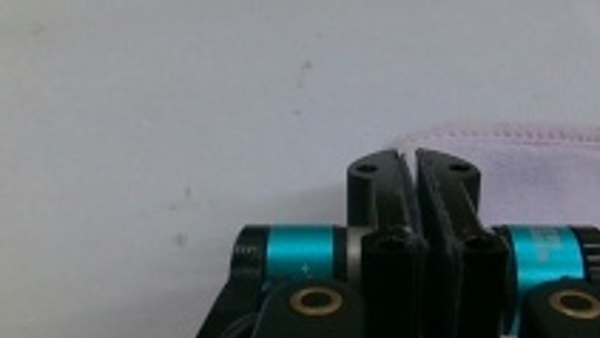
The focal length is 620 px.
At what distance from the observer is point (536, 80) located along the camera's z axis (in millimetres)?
179

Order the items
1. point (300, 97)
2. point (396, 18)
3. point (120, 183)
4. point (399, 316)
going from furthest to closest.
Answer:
point (396, 18) → point (300, 97) → point (120, 183) → point (399, 316)

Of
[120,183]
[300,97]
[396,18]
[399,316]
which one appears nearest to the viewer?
[399,316]

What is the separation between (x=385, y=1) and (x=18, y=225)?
122 millimetres

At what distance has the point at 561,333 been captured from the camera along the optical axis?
0.064 meters

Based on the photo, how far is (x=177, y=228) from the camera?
13.6cm

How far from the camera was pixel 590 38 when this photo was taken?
19.5 cm

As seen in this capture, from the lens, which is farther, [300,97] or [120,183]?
[300,97]

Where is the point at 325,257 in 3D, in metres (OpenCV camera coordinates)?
(0.004, 0.012, 0.083)

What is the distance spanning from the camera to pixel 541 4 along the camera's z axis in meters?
0.203

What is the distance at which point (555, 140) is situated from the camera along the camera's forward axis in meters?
0.164

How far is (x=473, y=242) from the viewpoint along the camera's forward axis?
0.257 feet

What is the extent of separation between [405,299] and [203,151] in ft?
0.267

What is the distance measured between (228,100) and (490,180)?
0.070 m

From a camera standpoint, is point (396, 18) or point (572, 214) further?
point (396, 18)

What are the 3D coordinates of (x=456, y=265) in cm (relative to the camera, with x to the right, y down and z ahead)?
(2.0, 1.2, 7.7)

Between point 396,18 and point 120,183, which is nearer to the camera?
point 120,183

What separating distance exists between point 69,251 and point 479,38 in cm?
13.1

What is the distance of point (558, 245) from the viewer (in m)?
0.080

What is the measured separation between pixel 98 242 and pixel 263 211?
35 mm

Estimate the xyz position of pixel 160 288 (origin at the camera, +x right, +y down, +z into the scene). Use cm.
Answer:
(-2.8, 2.4, 12.7)

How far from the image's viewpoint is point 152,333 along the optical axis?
0.399ft
